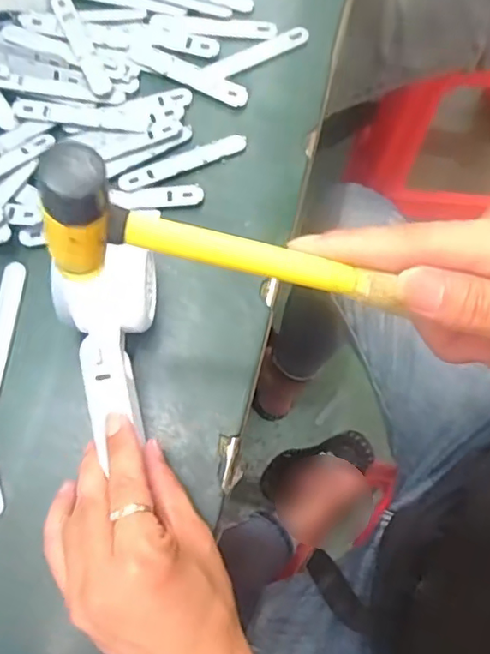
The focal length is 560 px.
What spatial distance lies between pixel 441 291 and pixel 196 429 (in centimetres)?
18.1

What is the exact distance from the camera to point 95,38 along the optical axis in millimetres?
447

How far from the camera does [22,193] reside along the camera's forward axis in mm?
401

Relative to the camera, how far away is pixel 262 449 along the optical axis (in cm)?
106.1

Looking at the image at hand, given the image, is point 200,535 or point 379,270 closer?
point 379,270

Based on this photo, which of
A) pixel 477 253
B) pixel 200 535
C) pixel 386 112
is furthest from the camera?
pixel 386 112

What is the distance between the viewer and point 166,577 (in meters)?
0.252

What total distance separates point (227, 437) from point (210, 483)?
0.031 metres

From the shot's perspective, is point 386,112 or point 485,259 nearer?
point 485,259

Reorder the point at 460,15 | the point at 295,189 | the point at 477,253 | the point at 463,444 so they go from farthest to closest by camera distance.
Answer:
the point at 460,15 → the point at 463,444 → the point at 295,189 → the point at 477,253

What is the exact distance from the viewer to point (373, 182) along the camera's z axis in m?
1.121

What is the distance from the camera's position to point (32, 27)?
0.447 m

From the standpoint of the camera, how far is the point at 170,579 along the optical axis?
0.253m

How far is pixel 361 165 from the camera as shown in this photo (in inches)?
44.39

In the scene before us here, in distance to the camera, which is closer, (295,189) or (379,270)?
(379,270)

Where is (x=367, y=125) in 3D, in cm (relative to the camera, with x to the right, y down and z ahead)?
(22.6, -36.4, 111.5)

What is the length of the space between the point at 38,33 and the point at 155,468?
335 millimetres

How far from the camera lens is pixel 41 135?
41.7 centimetres

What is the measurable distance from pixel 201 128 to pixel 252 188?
0.057 meters

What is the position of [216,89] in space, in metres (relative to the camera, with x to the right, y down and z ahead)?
(-0.021, -0.168, 0.440)

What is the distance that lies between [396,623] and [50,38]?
1.622ft

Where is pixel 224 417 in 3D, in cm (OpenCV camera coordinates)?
(-1.4, 6.0, 36.2)

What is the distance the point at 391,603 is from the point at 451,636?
0.078 meters
